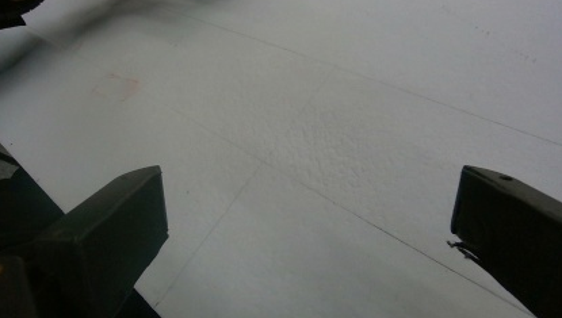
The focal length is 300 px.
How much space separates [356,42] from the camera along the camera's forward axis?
23.0cm

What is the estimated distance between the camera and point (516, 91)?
185 mm

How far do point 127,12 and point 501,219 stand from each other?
1.232 ft

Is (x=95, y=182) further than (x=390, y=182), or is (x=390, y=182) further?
(x=95, y=182)

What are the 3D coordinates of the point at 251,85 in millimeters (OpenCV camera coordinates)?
(-23, -58, 232)

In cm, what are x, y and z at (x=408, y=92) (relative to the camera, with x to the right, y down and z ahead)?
(8.7, -4.5, 20.0)

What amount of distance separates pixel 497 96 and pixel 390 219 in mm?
108

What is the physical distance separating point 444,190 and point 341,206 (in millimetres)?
58

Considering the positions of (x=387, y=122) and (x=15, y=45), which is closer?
(x=387, y=122)

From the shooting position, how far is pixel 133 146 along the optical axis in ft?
0.75

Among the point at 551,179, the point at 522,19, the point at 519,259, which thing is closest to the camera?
the point at 519,259

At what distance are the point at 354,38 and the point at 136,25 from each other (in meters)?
0.23

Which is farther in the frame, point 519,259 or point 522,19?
point 522,19

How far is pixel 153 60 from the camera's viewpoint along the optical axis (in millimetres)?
273

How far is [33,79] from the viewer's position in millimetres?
300

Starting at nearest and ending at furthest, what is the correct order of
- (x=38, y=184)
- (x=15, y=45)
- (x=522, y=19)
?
1. (x=522, y=19)
2. (x=38, y=184)
3. (x=15, y=45)

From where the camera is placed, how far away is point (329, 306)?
0.15 m

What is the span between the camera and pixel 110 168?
225mm

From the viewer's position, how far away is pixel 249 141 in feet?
0.68

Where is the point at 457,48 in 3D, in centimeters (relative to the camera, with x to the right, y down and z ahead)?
(12.6, -8.0, 20.9)

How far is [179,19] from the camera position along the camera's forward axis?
0.965 ft

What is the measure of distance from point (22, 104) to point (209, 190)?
232 millimetres

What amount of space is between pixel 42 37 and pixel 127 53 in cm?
13.5
